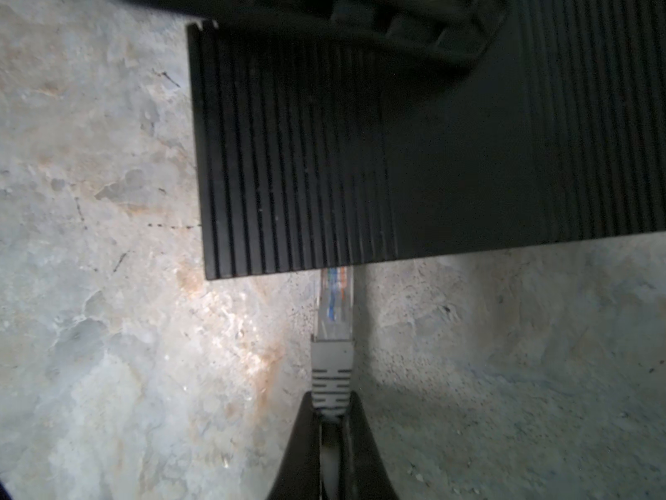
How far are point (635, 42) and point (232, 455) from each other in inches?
6.70

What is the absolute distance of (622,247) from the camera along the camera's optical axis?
0.327 feet

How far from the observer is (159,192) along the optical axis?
0.334ft

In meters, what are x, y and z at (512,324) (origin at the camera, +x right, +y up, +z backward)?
(0.063, -0.024, -0.099)

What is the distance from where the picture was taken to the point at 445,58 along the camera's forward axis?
0.071 meters

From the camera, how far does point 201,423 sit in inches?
3.92

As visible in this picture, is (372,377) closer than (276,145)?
No

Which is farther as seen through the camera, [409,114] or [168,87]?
[168,87]

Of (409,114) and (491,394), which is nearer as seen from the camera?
(409,114)

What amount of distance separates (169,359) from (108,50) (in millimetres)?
110

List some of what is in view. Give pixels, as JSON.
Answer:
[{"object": "plug", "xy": [334, 303]}]

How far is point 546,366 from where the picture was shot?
99 mm

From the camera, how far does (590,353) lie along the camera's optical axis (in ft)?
0.325

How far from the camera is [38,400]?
10.1 cm

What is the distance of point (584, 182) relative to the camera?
0.077m

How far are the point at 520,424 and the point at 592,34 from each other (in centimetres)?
11.4

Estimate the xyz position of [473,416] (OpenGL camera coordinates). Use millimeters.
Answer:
(48, -54, -99)

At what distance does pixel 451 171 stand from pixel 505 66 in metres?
0.031
